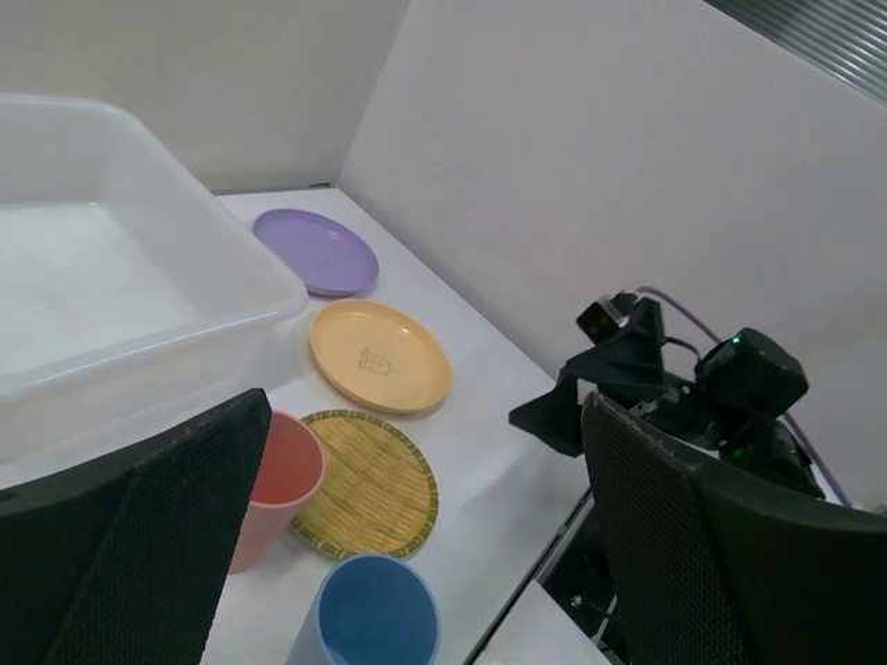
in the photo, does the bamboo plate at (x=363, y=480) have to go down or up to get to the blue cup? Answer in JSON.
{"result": "down"}
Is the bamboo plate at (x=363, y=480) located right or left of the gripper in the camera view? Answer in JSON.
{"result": "left"}
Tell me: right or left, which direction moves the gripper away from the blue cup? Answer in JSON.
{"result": "right"}
